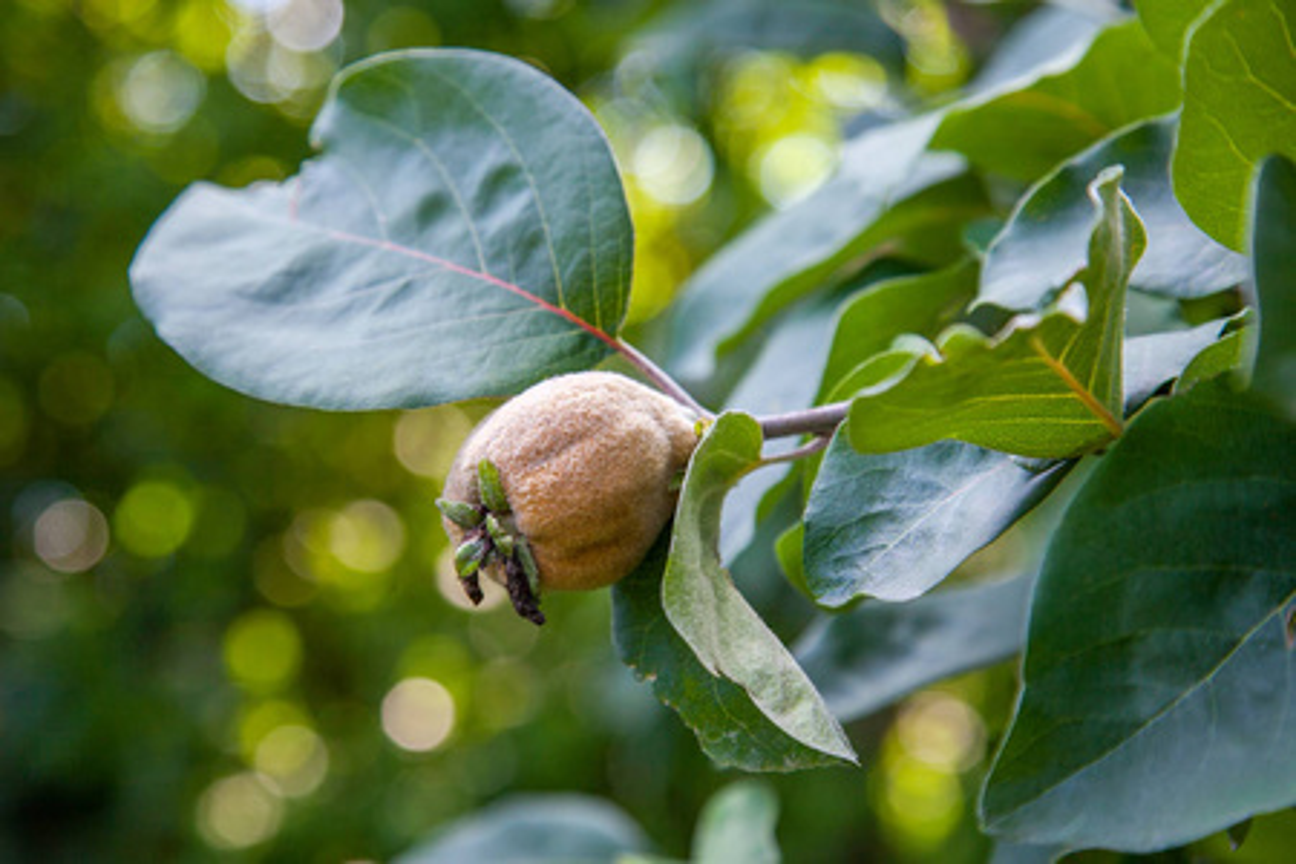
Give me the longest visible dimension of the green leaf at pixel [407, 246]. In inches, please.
3.3
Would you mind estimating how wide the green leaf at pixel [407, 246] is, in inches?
2.3
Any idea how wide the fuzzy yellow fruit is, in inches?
1.2
